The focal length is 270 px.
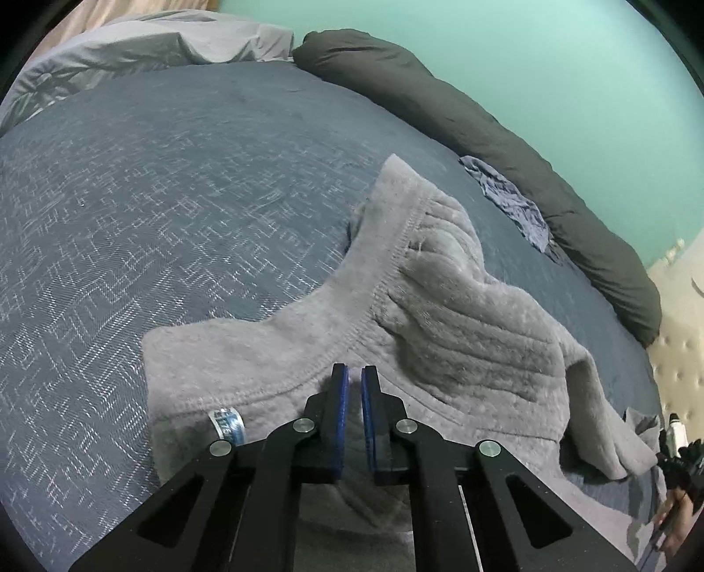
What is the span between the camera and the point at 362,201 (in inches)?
10.31

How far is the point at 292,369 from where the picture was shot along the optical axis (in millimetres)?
124

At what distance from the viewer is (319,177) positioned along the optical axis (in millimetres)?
256

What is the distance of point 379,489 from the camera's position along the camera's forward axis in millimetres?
93

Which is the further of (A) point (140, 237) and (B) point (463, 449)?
(A) point (140, 237)

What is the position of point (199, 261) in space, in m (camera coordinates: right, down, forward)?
(-0.091, -0.021, 0.141)

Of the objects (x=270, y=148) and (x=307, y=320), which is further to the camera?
(x=270, y=148)

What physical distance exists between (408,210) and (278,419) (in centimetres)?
15.1

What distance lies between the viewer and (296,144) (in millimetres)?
287

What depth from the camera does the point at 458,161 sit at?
0.61 m

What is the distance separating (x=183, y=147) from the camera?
194 millimetres

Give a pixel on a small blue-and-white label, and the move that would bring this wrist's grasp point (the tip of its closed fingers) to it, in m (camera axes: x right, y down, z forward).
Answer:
(227, 425), offset (-0.051, 0.017, -0.037)

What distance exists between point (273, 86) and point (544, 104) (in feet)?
3.10

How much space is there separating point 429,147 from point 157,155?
578 mm

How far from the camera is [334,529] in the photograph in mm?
84

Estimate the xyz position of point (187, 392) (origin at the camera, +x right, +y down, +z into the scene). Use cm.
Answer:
(-6.7, 3.8, 8.9)

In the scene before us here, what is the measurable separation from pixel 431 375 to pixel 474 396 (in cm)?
2.6

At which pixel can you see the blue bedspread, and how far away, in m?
(176,198), 0.157 m

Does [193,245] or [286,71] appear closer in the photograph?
[193,245]
